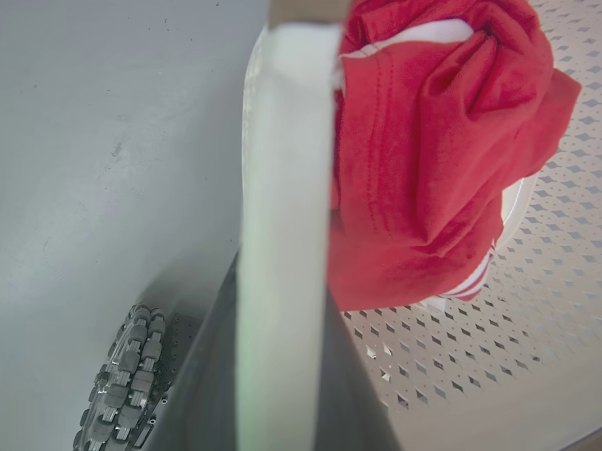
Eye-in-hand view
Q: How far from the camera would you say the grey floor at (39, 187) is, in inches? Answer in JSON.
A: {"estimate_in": 15.1}
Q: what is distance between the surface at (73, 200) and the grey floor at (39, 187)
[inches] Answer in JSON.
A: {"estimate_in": 1.7}
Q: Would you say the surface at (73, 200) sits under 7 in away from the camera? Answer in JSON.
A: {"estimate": false}
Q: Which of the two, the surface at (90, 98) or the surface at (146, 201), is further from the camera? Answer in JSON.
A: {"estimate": "surface at (146, 201)"}
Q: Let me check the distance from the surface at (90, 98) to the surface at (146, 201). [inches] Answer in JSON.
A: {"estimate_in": 5.9}
